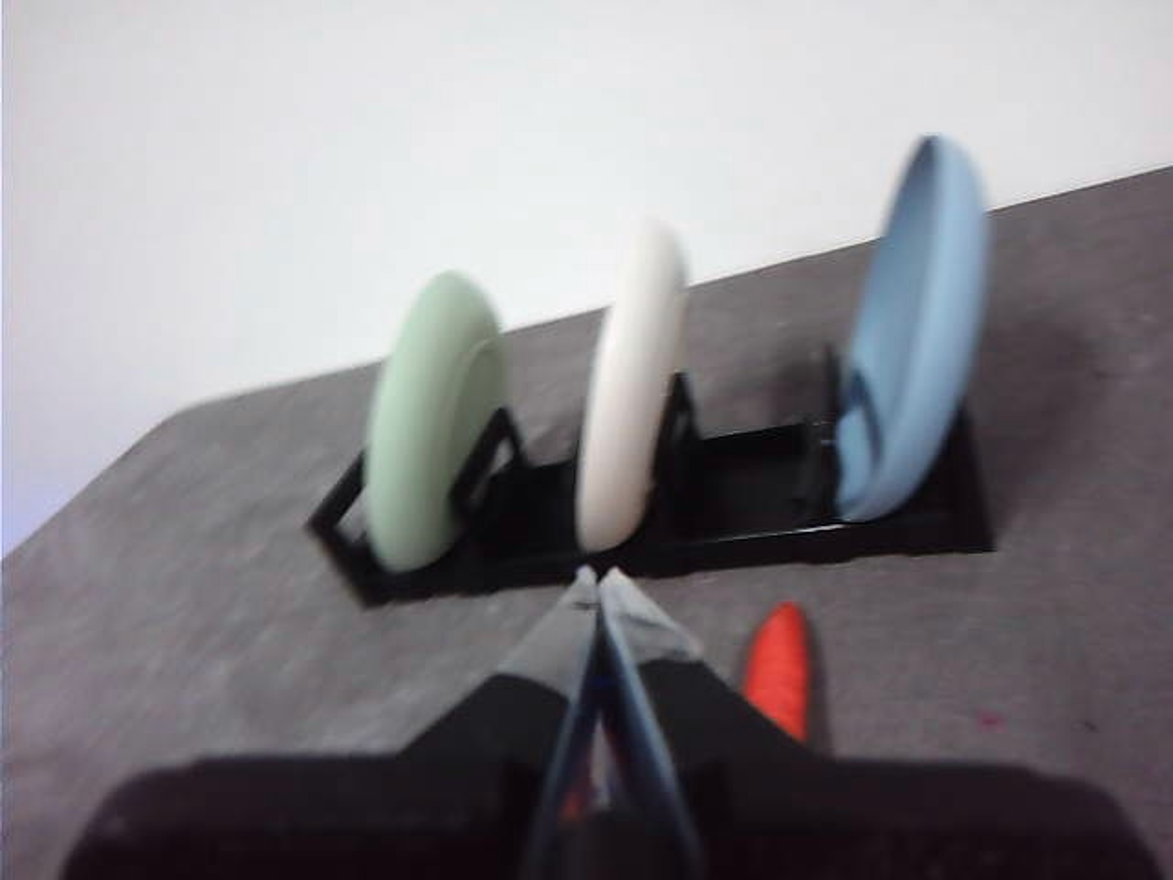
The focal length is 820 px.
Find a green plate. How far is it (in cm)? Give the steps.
Location: (442, 380)
Edges: (380, 561), (477, 290)
Apparent size = sqrt((477 - 380)**2 + (561 - 290)**2) = 288 px
True size ~ 17.4 cm
Depth = focal length * true size / apparent size = 820 * 17.4 / 288 = 49.5 cm
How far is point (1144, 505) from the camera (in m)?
0.409
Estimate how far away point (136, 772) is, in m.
0.510
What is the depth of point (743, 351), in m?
0.679
